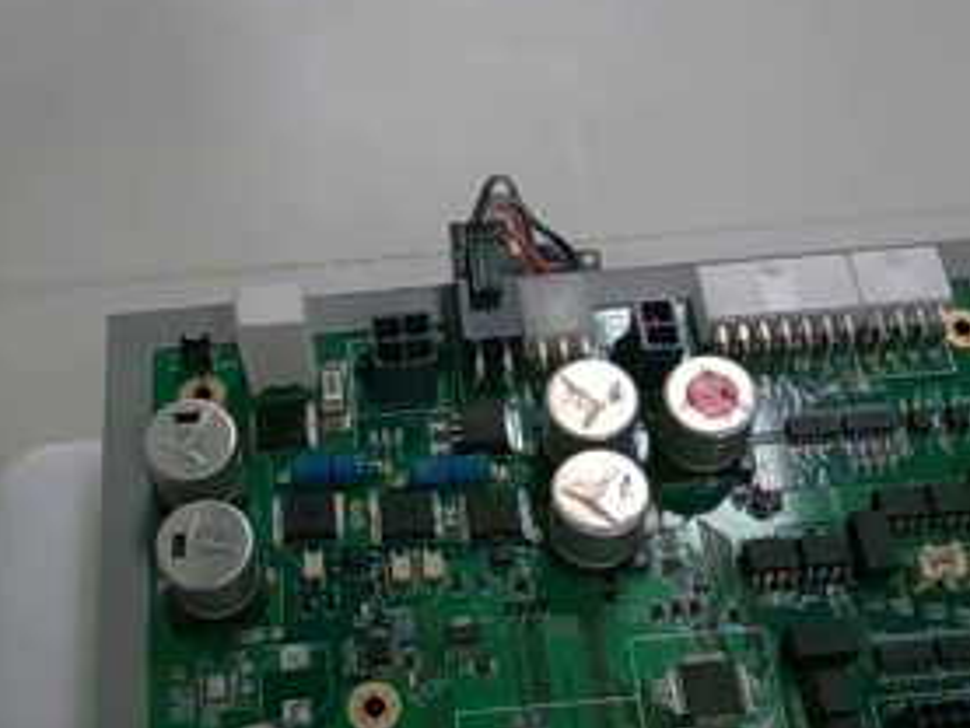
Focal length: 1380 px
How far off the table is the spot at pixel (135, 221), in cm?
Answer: roughly 0.0 cm
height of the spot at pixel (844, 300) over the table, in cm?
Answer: roughly 15.6 cm
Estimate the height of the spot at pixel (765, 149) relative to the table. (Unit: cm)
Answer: roughly 0.0 cm
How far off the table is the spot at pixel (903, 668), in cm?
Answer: roughly 14.7 cm
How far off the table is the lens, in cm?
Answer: roughly 38.0 cm
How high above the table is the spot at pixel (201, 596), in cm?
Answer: roughly 15.8 cm
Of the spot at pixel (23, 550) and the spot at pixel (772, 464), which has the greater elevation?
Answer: the spot at pixel (772, 464)
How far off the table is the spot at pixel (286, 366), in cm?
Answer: roughly 15.6 cm
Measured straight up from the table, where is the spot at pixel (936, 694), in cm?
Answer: roughly 14.7 cm
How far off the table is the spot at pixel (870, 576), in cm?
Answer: roughly 15.0 cm
